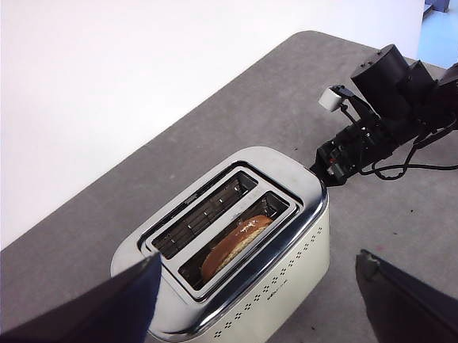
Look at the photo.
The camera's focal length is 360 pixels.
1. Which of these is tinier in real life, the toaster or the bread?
the bread
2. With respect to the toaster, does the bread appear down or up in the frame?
up
